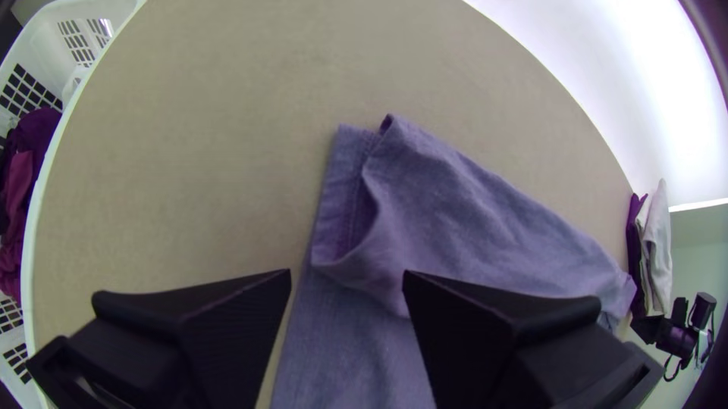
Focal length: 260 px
| depth to pixel column 333, row 334 | 14 cm. |
| lens-to-pixel column 398, row 307 distance | 15 cm. |
| camera depth of pixel column 494, row 139 | 19 cm. |
| pixel column 257, row 175 vs pixel column 559, row 282 closest | Pixel column 257, row 175. |
| pixel column 263, row 74 distance from viewpoint | 15 cm. |
| depth to pixel column 407, row 259 | 16 cm. |
